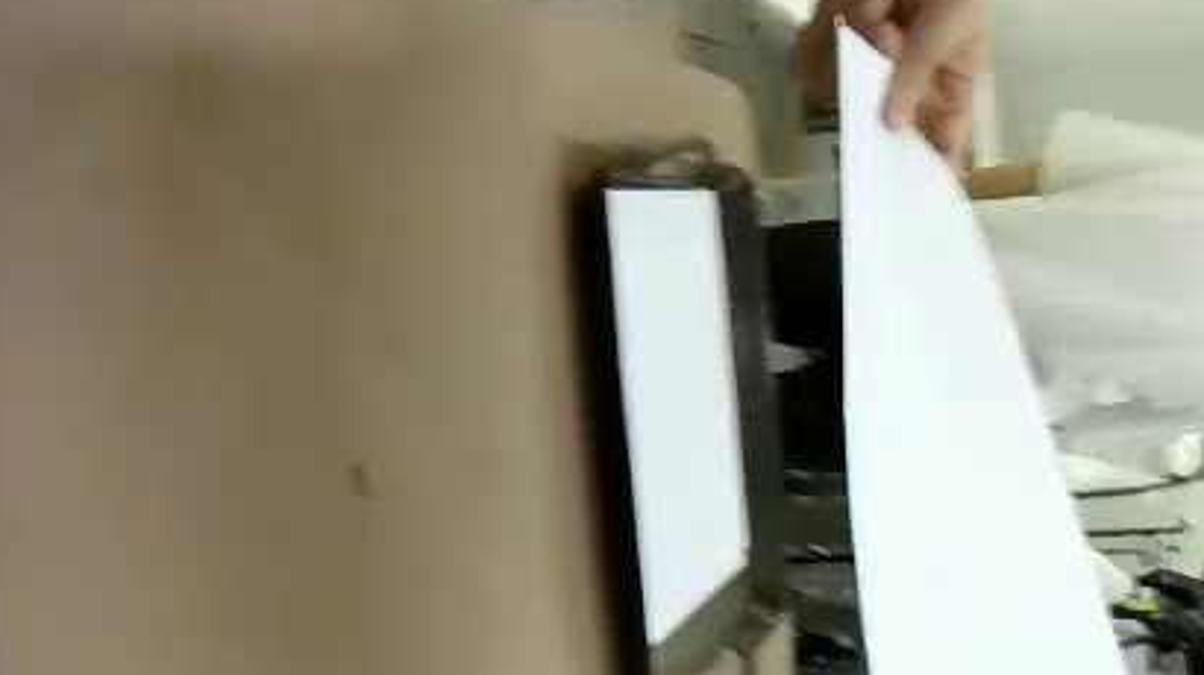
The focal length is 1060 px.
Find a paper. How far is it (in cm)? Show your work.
Location: (662, 233)
Edges: (661, 191), (697, 609)
Apparent size = √((697 − 661)² + (609 − 191)²) = 420 px
True size ≈ 30.6 cm
Distance = focal length × true size / apparent size = 1060 × 30.6 / 420 = 77.2 cm
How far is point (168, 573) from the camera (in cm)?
33.3
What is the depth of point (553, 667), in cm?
59.0
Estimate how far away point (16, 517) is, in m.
0.27
